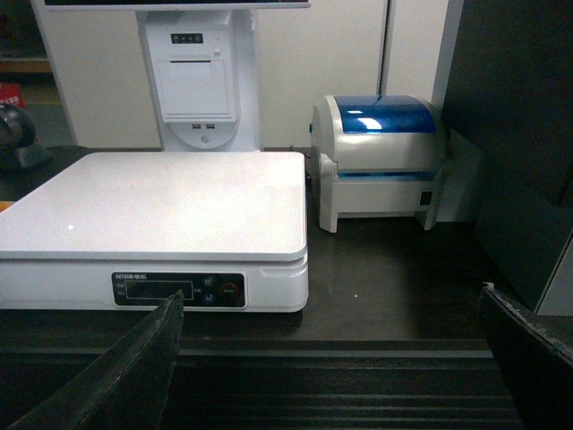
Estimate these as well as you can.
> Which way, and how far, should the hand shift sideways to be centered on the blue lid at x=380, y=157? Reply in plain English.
103 mm right to line up with the blue lid at x=380, y=157.
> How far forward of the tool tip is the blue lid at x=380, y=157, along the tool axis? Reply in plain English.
385 mm along the approach axis.
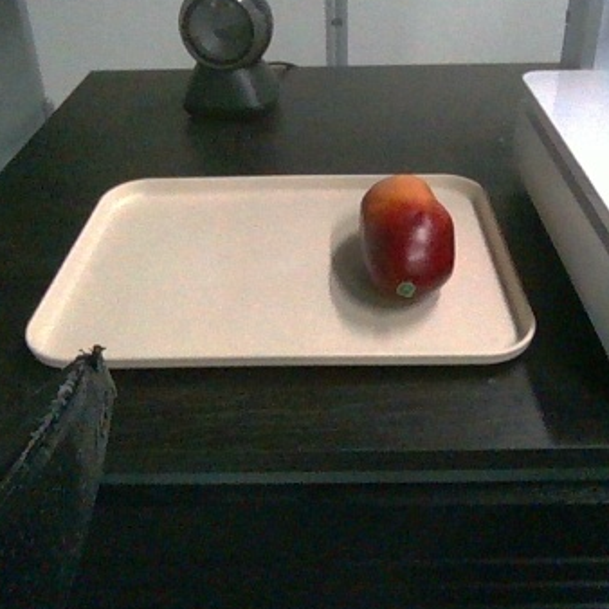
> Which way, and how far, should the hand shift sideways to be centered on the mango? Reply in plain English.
36 mm right to line up with the mango.
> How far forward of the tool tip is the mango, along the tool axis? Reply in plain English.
299 mm along the approach axis.
